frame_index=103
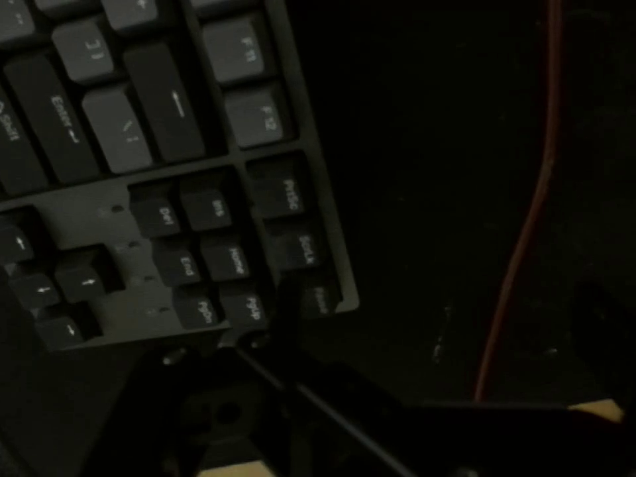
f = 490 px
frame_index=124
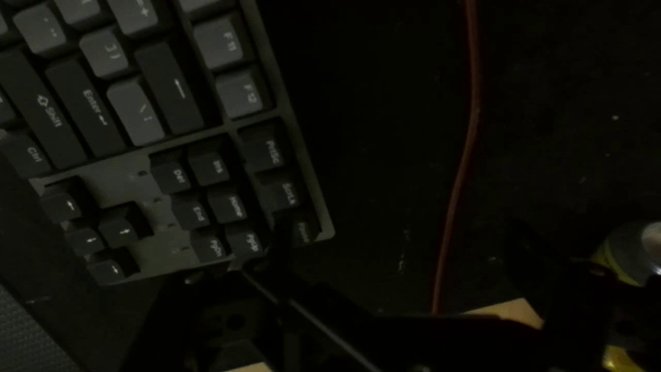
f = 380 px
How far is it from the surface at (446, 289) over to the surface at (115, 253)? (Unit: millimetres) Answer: About 174 mm.
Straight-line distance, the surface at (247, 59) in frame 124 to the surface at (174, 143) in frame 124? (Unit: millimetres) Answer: Close to 50 mm.
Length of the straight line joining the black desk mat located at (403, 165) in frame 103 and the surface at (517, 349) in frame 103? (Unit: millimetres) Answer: Somewhere around 98 mm.
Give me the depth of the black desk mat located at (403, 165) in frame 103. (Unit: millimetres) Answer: Approximately 171 mm.
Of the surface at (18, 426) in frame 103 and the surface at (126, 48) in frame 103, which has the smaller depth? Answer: The closer one is the surface at (126, 48) in frame 103.
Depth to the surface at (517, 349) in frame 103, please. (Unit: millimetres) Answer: That's 204 mm.
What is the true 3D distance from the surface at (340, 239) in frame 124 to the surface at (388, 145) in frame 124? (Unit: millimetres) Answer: The distance is about 57 mm.
